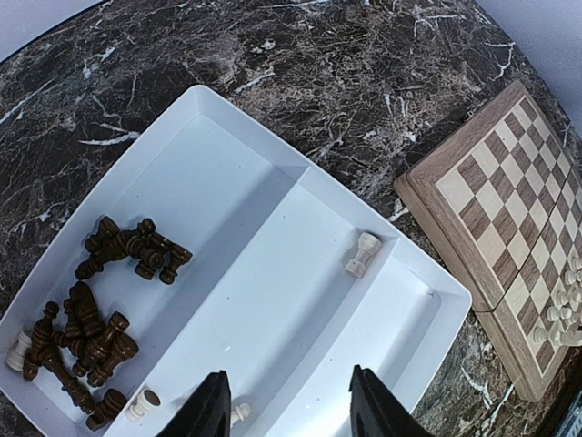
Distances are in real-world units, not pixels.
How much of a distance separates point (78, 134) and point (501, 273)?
388 mm

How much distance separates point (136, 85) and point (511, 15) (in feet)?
2.106

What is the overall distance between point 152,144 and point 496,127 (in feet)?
1.104

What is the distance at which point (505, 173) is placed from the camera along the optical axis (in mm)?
261

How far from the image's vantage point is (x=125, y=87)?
0.769ft

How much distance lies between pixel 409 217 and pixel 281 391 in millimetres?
174

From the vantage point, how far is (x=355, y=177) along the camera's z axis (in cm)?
25.3

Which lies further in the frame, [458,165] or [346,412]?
[458,165]

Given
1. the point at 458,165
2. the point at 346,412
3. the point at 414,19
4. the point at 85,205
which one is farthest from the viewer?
the point at 414,19

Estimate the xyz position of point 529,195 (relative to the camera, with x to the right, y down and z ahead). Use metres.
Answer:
(0.264, -0.026, 0.262)

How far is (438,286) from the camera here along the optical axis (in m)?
0.226

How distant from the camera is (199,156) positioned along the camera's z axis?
0.750ft

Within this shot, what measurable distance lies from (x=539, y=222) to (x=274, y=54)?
0.326m

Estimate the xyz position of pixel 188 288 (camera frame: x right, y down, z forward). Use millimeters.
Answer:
(-65, 47, 206)

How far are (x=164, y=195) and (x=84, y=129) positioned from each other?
99 mm

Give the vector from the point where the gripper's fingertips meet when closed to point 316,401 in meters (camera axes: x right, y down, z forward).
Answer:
(0.022, 0.079, 0.109)

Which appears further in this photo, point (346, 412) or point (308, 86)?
point (308, 86)

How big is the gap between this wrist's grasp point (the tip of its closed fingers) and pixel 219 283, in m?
0.125

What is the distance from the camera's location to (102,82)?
0.232 m

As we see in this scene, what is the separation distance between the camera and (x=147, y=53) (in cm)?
24.6

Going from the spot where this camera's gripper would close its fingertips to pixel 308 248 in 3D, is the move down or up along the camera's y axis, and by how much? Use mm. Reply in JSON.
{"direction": "up", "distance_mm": 33}

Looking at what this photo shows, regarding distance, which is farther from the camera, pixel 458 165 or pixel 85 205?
pixel 458 165

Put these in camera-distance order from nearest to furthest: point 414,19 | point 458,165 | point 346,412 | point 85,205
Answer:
point 85,205 → point 346,412 → point 458,165 → point 414,19

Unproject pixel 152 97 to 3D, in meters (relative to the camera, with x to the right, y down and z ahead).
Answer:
(-0.112, -0.104, 0.237)

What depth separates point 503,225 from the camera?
24.4cm

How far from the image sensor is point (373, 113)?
10.75 inches

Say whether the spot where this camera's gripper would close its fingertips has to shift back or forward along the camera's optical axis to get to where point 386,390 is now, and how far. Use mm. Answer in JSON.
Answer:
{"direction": "back", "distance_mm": 18}
